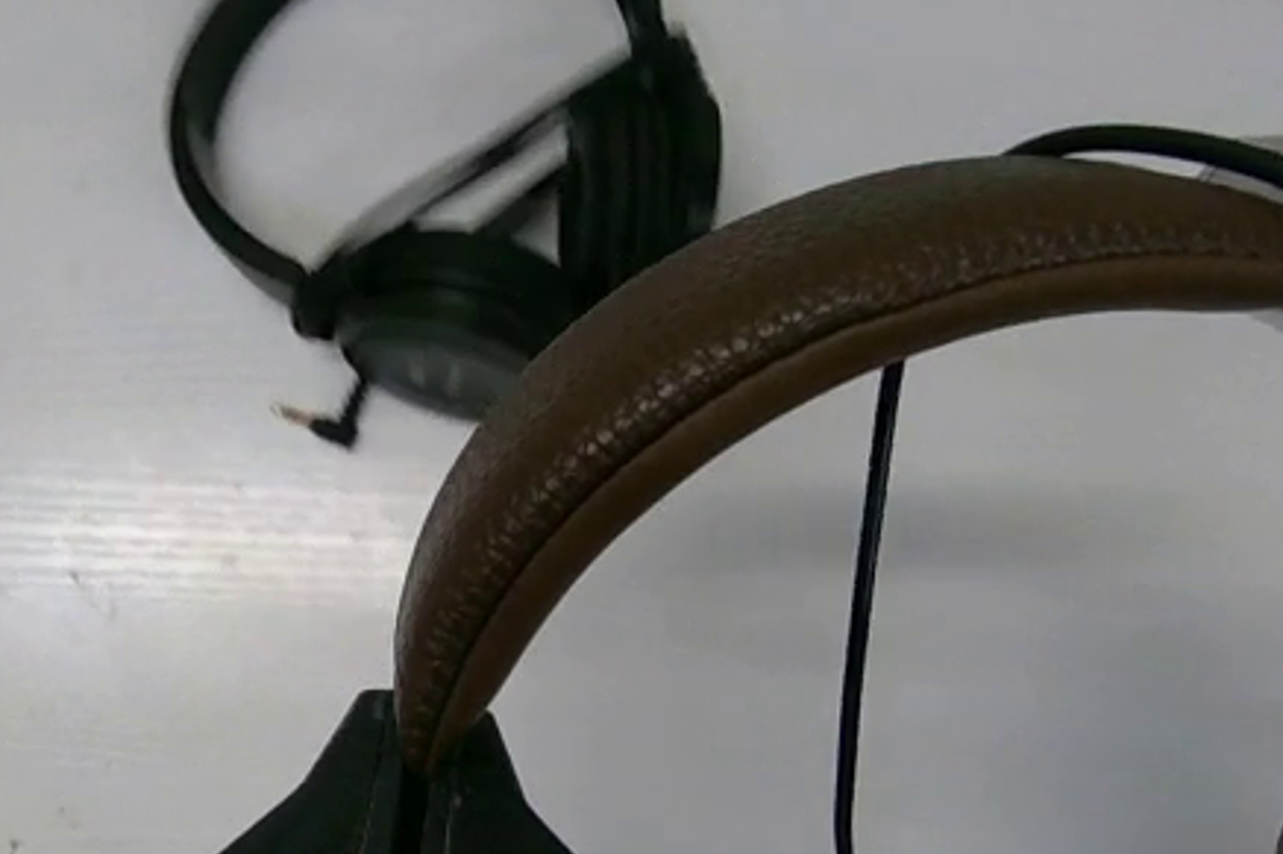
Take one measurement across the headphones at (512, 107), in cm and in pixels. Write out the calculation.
True size ≈ 13.9 cm
Endpoints: (221, 247), (674, 30)
Size in the image = √((674 - 221)² + (247 - 30)²) = 502 px
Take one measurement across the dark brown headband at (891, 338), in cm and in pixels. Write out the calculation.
True size ≈ 8.5 cm
Endpoints: (407, 585), (1197, 182)
Size in the image = √((1197 - 407)² + (585 - 182)²) = 887 px
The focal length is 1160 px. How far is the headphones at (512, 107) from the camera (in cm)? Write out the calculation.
Depth = focal length · true size / size in the image = 1160 · 13.9 / 502 = 32.1 cm
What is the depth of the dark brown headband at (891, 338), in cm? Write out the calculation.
Depth = focal length · true size / size in the image = 1160 · 8.5 / 887 = 11.1 cm
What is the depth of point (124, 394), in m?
0.362
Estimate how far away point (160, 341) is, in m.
0.362
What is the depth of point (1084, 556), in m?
0.354
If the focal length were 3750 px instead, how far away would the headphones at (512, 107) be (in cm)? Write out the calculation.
Depth = focal length · true size / size in the image = 3750 · 13.9 / 502 = 103.8 cm
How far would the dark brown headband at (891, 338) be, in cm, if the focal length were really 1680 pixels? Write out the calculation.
Depth = focal length · true size / size in the image = 1680 · 8.5 / 887 = 16.1 cm
